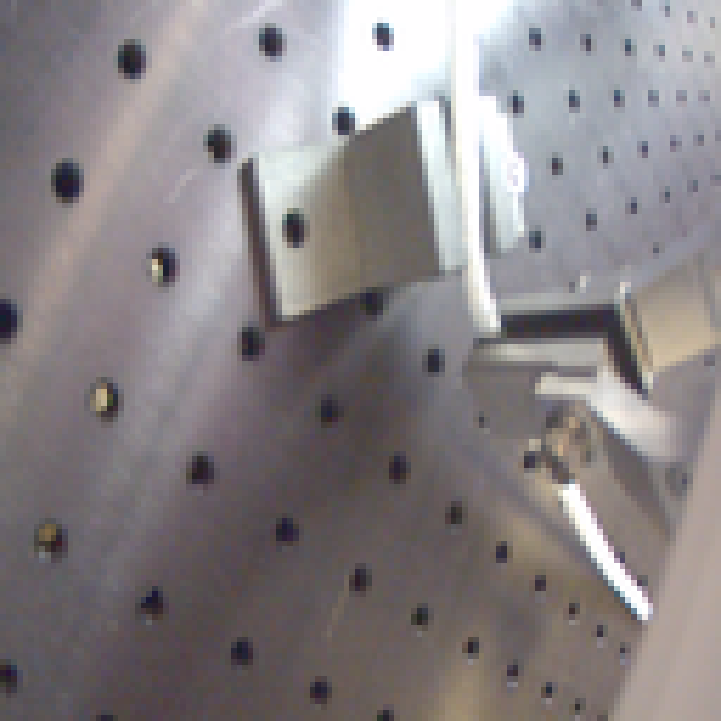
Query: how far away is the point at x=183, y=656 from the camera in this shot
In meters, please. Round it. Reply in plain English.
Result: The depth is 0.12 metres.
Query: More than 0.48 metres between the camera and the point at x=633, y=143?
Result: nope
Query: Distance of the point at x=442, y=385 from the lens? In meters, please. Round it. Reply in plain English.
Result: Estimated at 0.16 metres.
